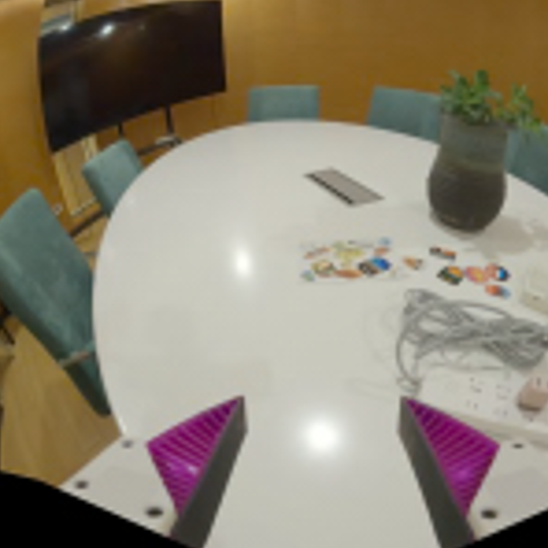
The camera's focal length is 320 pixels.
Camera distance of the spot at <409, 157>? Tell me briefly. Roughly 115.4 cm.
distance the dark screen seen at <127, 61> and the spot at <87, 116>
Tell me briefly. Roughly 50.6 cm.
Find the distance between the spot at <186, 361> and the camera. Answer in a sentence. The spot at <186, 361> sits about 48.6 cm away.
